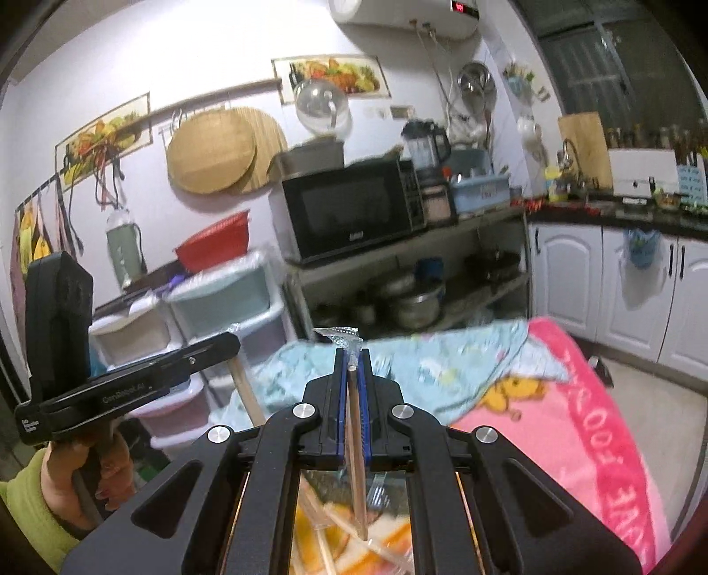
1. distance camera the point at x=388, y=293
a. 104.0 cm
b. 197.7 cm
a.
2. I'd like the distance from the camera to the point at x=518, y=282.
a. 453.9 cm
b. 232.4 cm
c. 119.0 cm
c.
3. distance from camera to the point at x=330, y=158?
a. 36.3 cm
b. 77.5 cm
b.
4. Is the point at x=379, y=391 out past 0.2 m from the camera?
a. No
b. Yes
a.
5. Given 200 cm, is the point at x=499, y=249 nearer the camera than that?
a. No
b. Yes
b.
